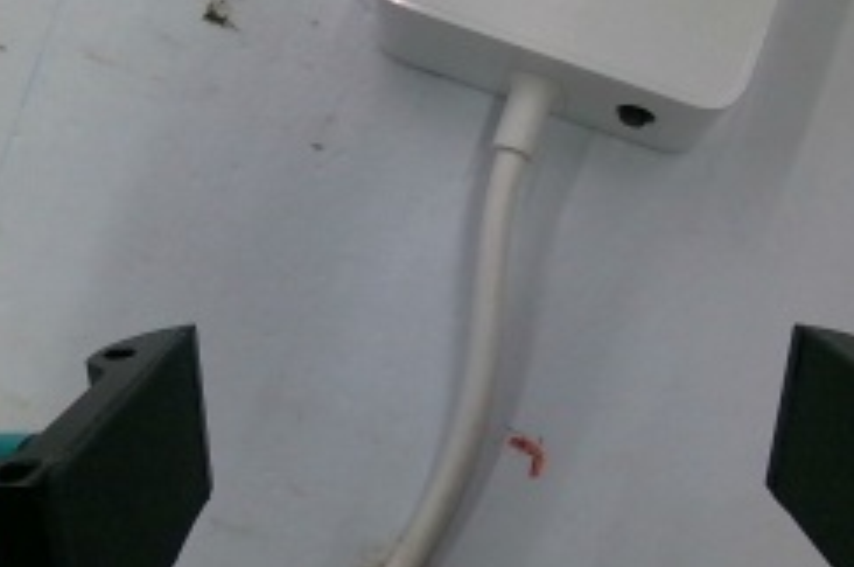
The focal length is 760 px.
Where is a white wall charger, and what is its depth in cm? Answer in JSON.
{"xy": [628, 19], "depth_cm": 16.2}
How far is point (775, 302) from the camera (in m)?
0.189
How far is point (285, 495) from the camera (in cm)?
19.1
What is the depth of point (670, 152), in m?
0.189
